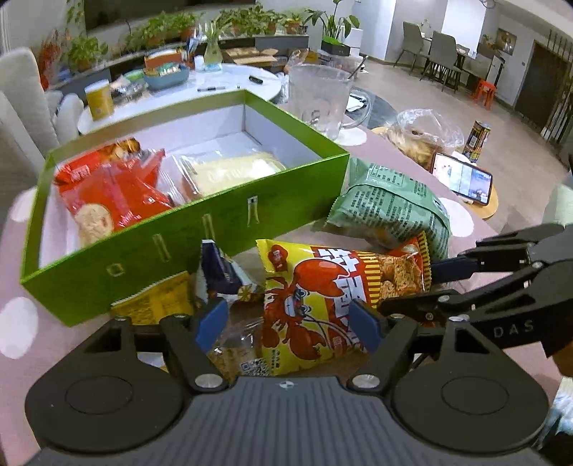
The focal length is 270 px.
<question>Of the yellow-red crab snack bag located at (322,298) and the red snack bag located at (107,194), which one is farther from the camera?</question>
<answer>the red snack bag</answer>
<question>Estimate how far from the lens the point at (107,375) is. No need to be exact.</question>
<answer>0.05 m</answer>
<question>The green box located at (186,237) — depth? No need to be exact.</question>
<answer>0.18 m</answer>
